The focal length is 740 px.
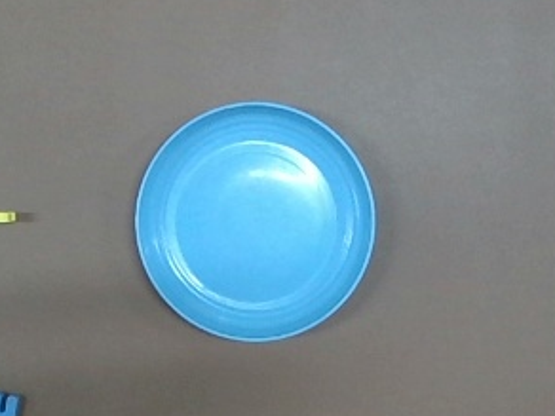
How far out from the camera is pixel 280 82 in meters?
0.624

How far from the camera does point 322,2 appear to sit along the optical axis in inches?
24.46

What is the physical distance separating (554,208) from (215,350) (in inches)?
12.40

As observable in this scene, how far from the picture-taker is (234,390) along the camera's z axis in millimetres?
634

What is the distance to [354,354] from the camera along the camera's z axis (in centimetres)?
63.2

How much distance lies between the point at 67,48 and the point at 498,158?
14.79 inches

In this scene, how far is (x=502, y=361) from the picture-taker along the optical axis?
63.1 centimetres

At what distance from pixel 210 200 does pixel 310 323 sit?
0.133 m

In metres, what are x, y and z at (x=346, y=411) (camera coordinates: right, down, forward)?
(0.061, 0.178, 0.634)

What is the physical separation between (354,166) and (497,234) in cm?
13.9

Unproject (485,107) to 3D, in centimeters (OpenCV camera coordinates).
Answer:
(17.6, -8.5, 62.3)

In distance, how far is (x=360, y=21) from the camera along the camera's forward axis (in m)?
0.622

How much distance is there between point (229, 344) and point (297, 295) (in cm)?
7.5

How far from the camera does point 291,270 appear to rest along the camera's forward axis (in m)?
0.622

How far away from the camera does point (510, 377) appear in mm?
632

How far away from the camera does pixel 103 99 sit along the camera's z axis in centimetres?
62.6

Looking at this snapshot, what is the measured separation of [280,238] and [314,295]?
0.184 feet

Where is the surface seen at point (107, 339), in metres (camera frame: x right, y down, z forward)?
(-0.147, 0.114, 0.634)
